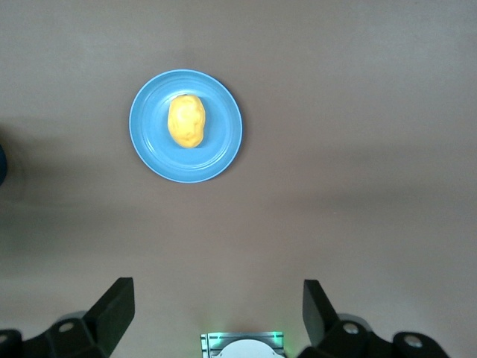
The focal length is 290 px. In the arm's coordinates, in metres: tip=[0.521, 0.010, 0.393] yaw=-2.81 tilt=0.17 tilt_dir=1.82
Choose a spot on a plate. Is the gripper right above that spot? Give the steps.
Plate: pixel (181, 164)
Going straight down, the gripper lands at: (234, 154)
Offset right in the image: about -0.101 m
Offset up in the image: about -0.019 m
Image right, in the arm's axes = (cos(yaw), sin(yaw)) = (cos(-2.81), sin(-2.81)) = (-0.946, -0.326)
Image up, in the arm's axes = (-sin(yaw), cos(yaw)) = (0.326, -0.946)
Move = offset right * image right + offset up * image up = -0.101 * (-0.946, -0.326) + (-0.019) * (0.326, -0.946) = (0.089, 0.051) m
Goal = tip + move = (0.521, 0.010) + (0.089, 0.051) = (0.610, 0.061) m
Distance to move = sqrt(0.089^2 + 0.051^2) = 0.103 m
Lined up (within 0.02 m)? 0.103 >= 0.02, so no
